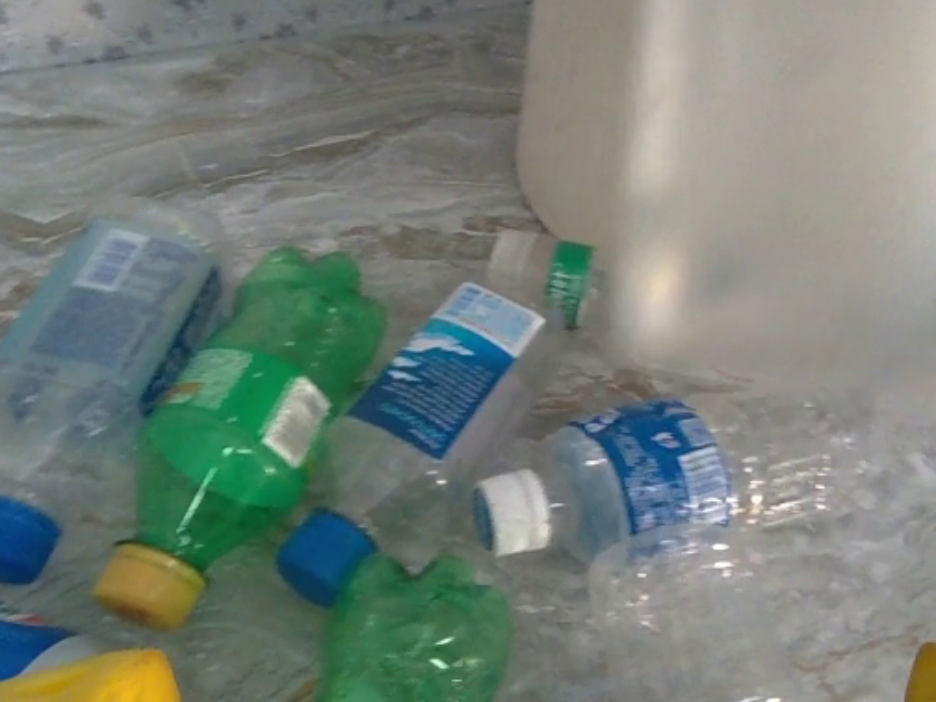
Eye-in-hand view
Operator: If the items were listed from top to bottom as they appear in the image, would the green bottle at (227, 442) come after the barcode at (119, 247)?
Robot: yes
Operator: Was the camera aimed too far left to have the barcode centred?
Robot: no
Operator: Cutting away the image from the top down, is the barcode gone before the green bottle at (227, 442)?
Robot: yes
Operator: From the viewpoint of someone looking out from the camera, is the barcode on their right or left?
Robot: left
